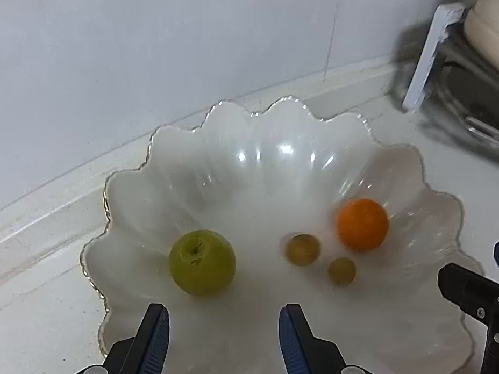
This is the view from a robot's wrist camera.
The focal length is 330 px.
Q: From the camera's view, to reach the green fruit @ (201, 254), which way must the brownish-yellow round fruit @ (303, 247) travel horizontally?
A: left
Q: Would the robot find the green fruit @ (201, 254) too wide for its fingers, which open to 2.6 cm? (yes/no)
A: yes
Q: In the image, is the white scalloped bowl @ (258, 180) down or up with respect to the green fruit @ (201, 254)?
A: up
